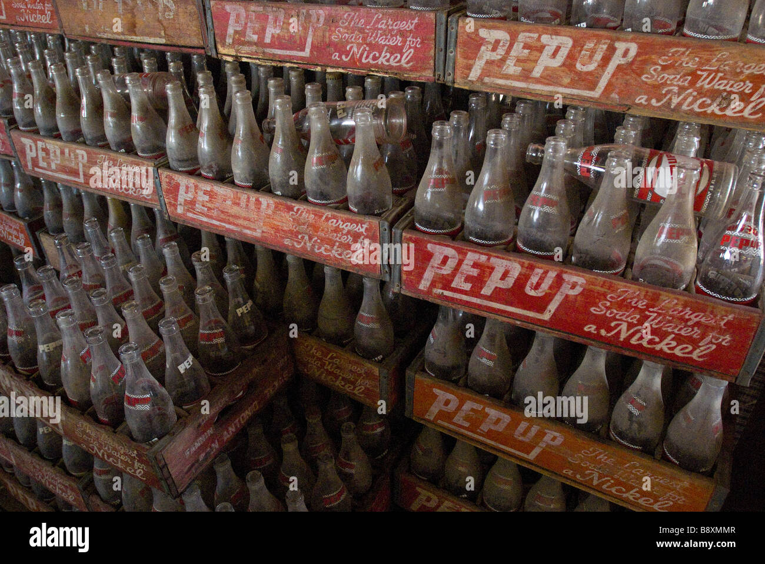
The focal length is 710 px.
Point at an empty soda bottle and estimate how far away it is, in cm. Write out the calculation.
Pixel: (670, 235)
Endpoints: (658, 284), (690, 160)
Span in pixels = sqrt((690 - 658)**2 + (284 - 160)**2) = 128 px
Actual span ~ 15.5 cm
Depth = focal length * actual span / span in pixels = 710 * 15.5 / 128 = 86.0 cm
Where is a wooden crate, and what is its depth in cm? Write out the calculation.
Pixel: (562, 450)
Endpoints: (406, 393), (721, 505)
Span in pixels = sqrt((721 - 406)**2 + (505 - 393)**2) = 334 px
Actual span ~ 48.0 cm
Depth = focal length * actual span / span in pixels = 710 * 48.0 / 334 = 102.0 cm
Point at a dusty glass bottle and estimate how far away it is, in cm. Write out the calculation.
Pixel: (492, 198)
Endpoints: (487, 245), (496, 129)
Span in pixels = sqrt((496 - 487)**2 + (245 - 129)**2) = 116 px
Actual span ~ 15.5 cm
Depth = focal length * actual span / span in pixels = 710 * 15.5 / 116 = 94.9 cm
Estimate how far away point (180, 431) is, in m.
1.02
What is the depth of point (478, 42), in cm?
87.2
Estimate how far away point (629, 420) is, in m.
0.98
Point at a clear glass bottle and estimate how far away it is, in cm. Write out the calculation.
Pixel: (439, 187)
Endpoints: (438, 233), (442, 122)
Span in pixels = sqrt((442 - 438)**2 + (233 - 122)**2) = 111 px
Actual span ~ 15.3 cm
Depth = focal length * actual span / span in pixels = 710 * 15.3 / 111 = 97.9 cm
